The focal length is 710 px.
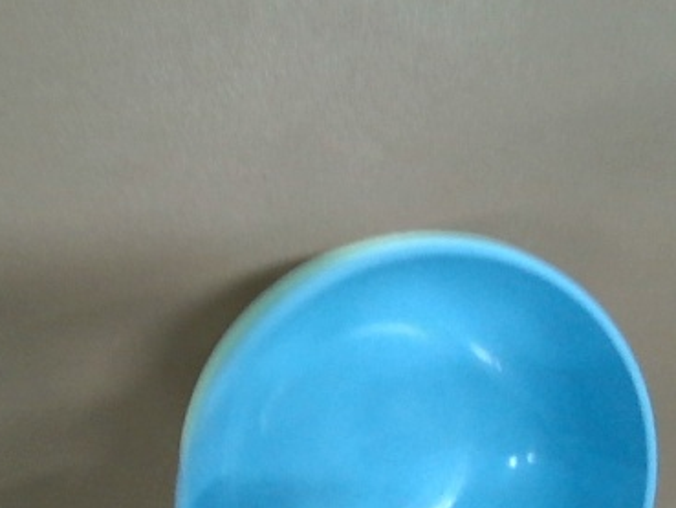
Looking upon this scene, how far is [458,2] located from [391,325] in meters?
0.110

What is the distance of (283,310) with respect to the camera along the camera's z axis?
18.5 centimetres

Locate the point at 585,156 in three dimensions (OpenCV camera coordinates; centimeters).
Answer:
(8.8, -3.4, 26.3)

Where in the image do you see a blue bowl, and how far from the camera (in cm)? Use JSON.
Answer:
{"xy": [427, 437], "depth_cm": 23.5}

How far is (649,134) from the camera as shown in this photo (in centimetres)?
26.8

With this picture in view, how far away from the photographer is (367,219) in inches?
9.70

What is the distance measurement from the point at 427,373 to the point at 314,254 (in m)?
0.055

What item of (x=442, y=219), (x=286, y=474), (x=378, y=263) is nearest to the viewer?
(x=378, y=263)

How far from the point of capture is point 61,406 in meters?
0.229

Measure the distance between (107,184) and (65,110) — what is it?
0.084 feet

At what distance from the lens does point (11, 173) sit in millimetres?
216

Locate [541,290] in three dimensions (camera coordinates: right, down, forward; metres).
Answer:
(0.056, 0.010, 0.202)

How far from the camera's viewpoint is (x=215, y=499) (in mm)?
189

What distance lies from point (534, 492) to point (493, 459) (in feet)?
0.052

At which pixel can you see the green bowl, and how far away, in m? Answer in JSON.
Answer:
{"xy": [284, 288], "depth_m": 0.192}

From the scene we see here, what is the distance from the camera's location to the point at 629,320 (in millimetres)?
278

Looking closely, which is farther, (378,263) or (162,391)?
(162,391)

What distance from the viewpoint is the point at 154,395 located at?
23.6 cm

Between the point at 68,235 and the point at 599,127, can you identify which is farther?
the point at 599,127
